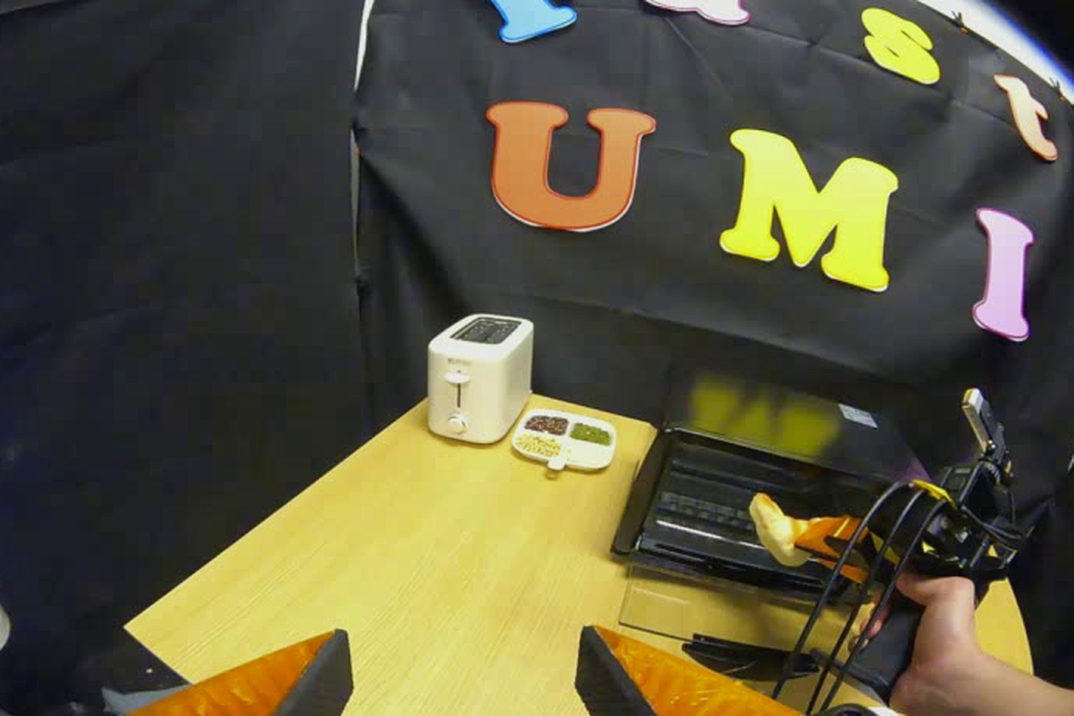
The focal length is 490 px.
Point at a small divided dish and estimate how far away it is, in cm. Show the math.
Pixel: (563, 440)
Endpoints: (515, 429), (615, 454)
Apparent size = √((615 − 515)² + (454 − 429)²) = 103 px
Physical size ≈ 16.4 cm
Distance = focal length × physical size / apparent size = 490 × 16.4 / 103 = 78.0 cm
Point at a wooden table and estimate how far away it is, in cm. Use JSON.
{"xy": [423, 591], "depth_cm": 48.2}
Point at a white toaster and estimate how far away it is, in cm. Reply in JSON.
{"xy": [478, 377], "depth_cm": 70.4}
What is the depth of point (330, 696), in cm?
11.8
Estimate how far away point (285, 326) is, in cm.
84.9
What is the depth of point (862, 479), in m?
0.39
